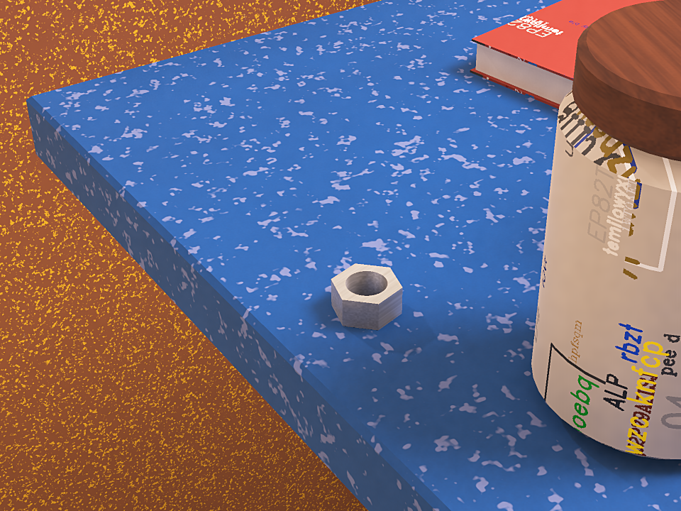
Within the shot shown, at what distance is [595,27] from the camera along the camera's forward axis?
0.273 m

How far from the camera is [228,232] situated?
0.391 m

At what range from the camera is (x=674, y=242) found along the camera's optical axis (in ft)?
0.838

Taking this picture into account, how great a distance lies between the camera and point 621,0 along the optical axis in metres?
0.517

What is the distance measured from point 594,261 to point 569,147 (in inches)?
1.09

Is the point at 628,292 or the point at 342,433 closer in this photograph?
the point at 628,292

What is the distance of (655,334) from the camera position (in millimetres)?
271

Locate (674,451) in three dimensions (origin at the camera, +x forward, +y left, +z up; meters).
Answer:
(0.289, -0.084, -0.050)

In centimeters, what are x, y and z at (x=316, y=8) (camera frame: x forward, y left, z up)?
(90.6, 1.9, 19.6)

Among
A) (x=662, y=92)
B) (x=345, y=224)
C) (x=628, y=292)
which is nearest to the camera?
(x=662, y=92)

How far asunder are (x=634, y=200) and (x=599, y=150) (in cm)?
1.4

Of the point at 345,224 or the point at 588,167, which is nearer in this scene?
the point at 588,167

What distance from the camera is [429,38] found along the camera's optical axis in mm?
522

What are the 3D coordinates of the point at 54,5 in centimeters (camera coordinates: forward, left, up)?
(78.1, 19.5, 17.1)

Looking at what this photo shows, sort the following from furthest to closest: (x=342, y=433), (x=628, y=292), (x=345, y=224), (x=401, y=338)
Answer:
(x=345, y=224), (x=401, y=338), (x=342, y=433), (x=628, y=292)

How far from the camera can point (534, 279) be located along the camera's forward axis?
0.366 m

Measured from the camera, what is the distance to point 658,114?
0.803 ft

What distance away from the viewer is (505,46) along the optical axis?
47.7cm

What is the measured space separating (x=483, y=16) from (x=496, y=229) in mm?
185

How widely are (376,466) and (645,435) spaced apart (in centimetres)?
7.1

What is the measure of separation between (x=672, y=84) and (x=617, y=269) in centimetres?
4.5

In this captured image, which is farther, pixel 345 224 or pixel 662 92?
pixel 345 224

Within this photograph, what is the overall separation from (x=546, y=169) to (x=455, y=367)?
120 mm
